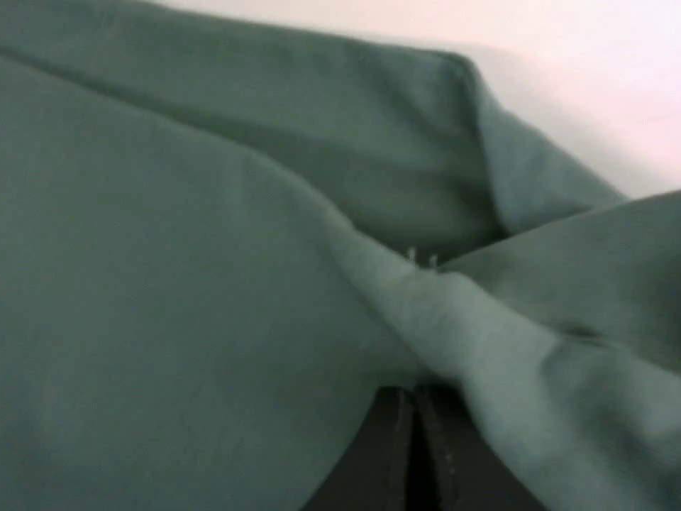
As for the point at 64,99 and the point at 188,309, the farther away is the point at 64,99.
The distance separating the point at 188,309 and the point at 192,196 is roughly 0.03 metres.
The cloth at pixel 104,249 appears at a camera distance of 0.19 metres.
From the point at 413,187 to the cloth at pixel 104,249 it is 0.09 metres.
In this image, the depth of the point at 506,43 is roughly 0.17 metres.
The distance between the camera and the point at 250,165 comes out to 0.18 metres.
